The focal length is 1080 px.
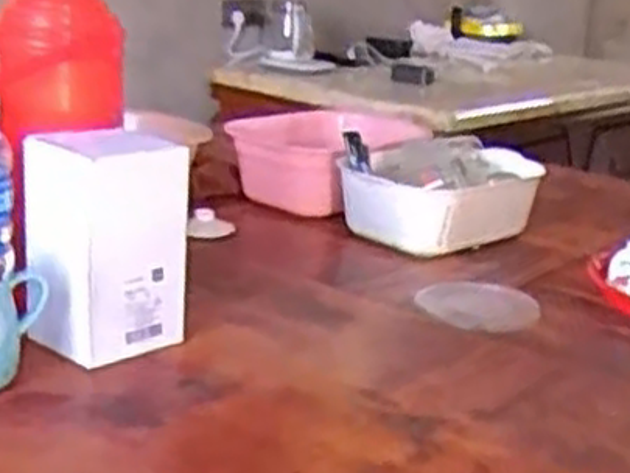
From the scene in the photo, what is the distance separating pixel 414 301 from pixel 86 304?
16.19 inches

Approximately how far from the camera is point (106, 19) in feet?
3.606

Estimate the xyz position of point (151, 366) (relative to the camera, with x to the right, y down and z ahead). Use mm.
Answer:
(-152, 122, 1047)

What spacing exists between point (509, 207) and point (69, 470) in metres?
0.812

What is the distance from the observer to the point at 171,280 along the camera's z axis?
1.068 meters

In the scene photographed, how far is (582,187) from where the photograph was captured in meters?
1.792

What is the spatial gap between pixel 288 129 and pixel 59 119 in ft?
2.101

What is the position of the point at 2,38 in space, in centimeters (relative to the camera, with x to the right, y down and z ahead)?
(-32.7, -20.9, 117.1)

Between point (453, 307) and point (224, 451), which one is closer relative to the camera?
point (224, 451)

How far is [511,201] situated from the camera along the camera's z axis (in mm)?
1487

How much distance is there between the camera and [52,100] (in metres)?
1.175

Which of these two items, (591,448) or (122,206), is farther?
(122,206)

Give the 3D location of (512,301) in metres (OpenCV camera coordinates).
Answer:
(0.235, 0.077, 1.276)

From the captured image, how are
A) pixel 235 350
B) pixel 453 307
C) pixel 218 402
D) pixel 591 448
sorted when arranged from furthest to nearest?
pixel 453 307 > pixel 235 350 > pixel 218 402 > pixel 591 448

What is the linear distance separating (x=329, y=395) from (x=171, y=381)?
0.145 metres

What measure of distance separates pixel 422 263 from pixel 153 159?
20.42 inches

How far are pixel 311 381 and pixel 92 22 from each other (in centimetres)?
41.3

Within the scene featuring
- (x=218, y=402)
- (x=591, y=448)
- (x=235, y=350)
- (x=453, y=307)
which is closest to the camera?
(x=591, y=448)

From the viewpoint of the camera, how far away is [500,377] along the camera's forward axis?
1034 millimetres

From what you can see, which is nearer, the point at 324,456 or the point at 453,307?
the point at 324,456

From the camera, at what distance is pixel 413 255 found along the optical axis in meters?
1.461

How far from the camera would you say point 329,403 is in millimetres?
981

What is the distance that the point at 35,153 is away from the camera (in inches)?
40.33
